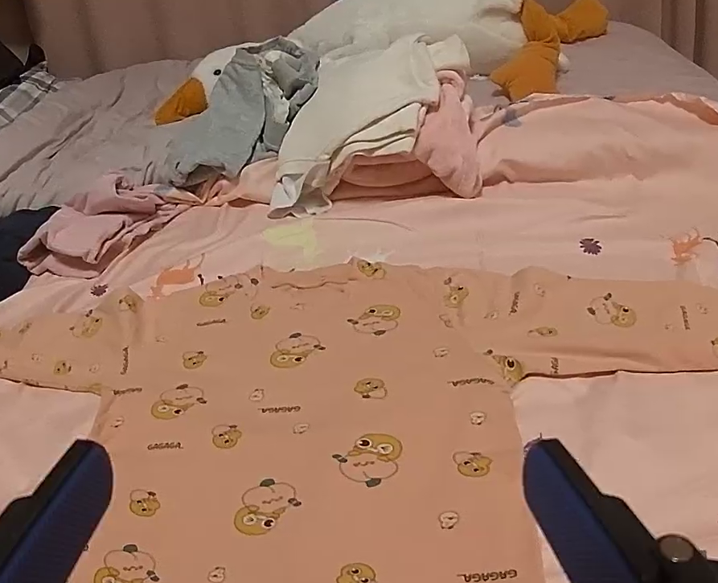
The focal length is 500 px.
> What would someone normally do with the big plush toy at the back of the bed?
Cuddle it or use it as decoration
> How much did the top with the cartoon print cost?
I can't tell its price from the photo.
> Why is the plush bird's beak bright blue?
The plush bird's beak is actually orange, not blue.
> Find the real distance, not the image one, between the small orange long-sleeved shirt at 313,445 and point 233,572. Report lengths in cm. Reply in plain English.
Between the small orange long-sleeved shirt at 313,445 and point 233,572, the distance is 11.4 centimetres.
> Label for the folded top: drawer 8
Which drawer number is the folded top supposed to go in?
Drawer 8
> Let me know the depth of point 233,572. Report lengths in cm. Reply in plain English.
Relative to the camera, point 233,572 sits at a depth of 27.6 centimetres.
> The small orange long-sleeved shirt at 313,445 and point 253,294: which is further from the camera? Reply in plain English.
Between the small orange long-sleeved shirt at 313,445 and point 253,294, the more distant from the lens is point 253,294.
